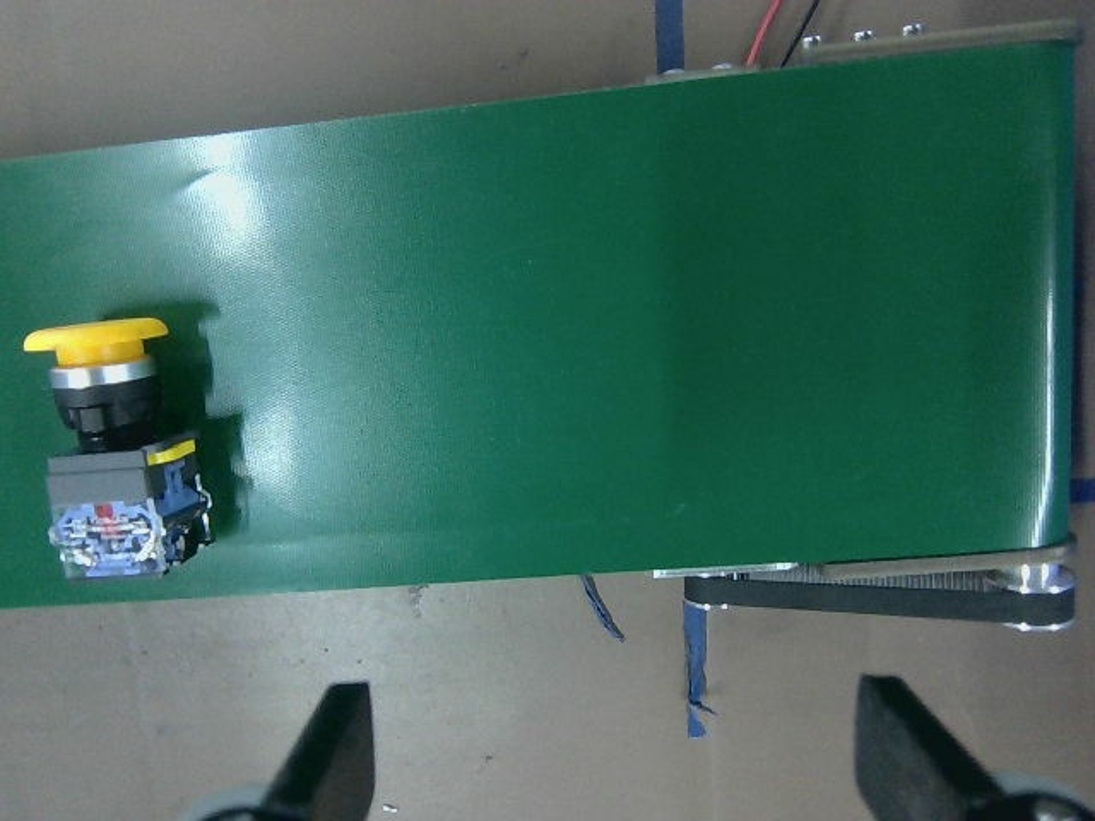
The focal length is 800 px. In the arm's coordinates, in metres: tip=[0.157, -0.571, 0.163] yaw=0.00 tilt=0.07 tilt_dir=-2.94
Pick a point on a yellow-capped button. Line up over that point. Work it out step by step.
Yellow-capped button: at (115, 341)
Going straight down, the gripper lands at: (610, 549)
Error right in the image: about -0.151 m
Error up in the image: about 0.071 m
Image right, in the arm's axes = (cos(yaw), sin(yaw)) = (cos(0.00), sin(0.00)) = (1.000, 0.000)
Image up, in the arm's axes = (-sin(yaw), cos(yaw)) = (0.000, 1.000)
Move = error right * image right + error up * image up = -0.151 * (1.000, 0.000) + 0.071 * (0.000, 1.000) = (-0.151, 0.071) m
Target = tip + move = (0.157, -0.571) + (-0.151, 0.071) = (0.006, -0.500) m
Length of the move = sqrt((-0.151)^2 + 0.071^2) = 0.167 m
Lined up to begin with (within 0.02 m)? 0.167 >= 0.02, so no
